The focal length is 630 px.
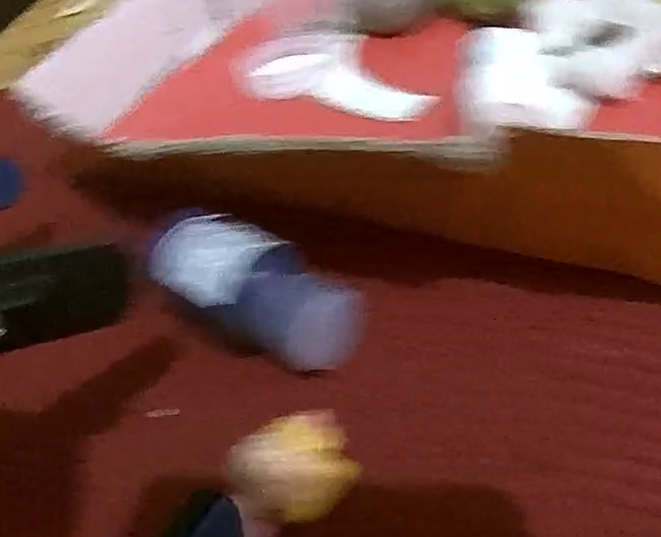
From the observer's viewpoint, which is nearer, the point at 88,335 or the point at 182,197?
the point at 88,335

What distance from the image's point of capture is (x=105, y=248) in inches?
5.05

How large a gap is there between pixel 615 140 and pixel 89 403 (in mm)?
158

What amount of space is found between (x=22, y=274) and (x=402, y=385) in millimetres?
91

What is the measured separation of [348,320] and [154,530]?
7.3 cm

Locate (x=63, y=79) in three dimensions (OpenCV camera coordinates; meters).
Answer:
(-0.117, -0.080, 0.244)

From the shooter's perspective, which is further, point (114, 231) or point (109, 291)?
point (114, 231)

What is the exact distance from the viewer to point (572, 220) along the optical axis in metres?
0.135

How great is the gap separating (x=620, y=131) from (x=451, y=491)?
0.405 ft

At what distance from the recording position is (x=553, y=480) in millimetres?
123

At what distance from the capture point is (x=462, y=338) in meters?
0.154

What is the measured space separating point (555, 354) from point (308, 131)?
12.4 cm

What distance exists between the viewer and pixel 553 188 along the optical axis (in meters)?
0.125

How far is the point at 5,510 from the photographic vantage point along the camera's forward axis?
0.163 metres

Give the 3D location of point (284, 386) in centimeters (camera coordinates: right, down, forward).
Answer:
(-1.2, 3.0, 16.0)

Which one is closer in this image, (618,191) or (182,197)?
(618,191)

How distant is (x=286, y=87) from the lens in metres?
0.242

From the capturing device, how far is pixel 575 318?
0.148 metres

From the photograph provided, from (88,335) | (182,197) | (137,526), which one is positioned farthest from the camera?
(182,197)

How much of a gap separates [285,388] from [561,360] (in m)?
0.070

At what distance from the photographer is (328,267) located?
0.601 feet

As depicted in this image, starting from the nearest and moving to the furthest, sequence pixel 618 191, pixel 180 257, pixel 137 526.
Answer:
pixel 618 191
pixel 137 526
pixel 180 257

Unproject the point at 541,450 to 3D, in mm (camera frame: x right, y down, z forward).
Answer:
(46, 40, 128)
